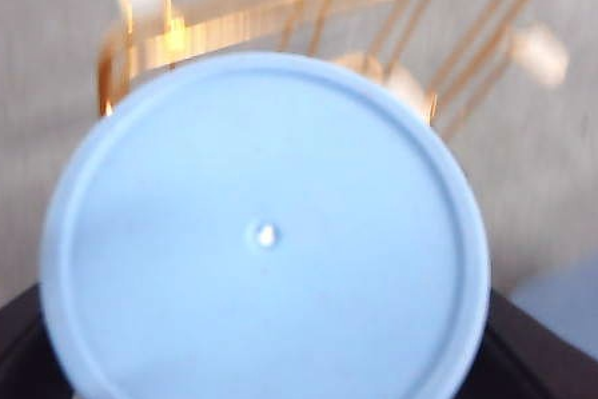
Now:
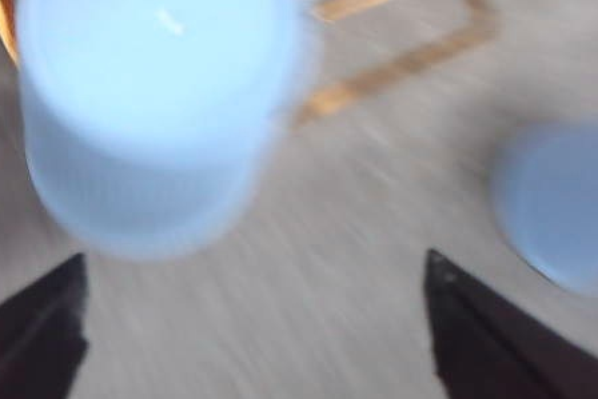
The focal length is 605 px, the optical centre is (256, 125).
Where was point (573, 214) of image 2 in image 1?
hidden
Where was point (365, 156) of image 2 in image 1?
hidden
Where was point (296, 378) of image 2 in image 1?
out of view
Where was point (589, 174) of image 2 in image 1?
[574, 332]
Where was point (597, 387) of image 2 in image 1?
on the gripper
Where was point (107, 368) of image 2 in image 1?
out of view
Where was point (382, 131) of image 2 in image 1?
hidden
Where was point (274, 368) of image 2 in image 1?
out of view
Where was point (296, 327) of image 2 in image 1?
out of view
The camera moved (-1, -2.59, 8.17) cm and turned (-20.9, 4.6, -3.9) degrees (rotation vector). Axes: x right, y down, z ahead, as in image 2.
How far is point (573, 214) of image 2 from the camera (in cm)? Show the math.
In image 1: hidden, so can't triangulate
Estimated depth ≈ 27.1 cm
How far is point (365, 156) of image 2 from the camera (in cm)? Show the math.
In image 1: hidden, so can't triangulate
Estimated depth ≈ 29.6 cm
